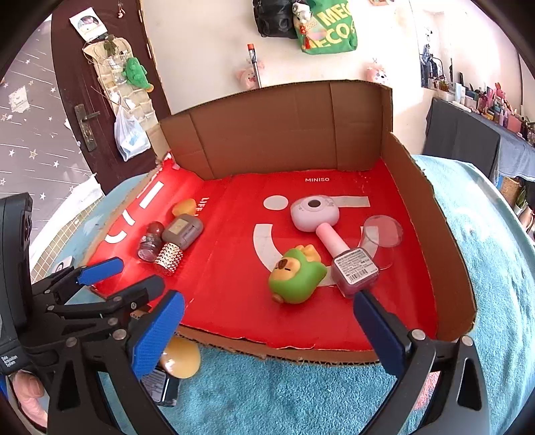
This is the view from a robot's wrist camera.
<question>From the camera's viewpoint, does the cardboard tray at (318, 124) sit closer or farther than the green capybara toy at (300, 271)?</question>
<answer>Farther.</answer>
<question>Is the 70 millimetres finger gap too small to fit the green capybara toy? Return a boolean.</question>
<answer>False</answer>
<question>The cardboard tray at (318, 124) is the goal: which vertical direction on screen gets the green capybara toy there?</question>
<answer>Up.</answer>
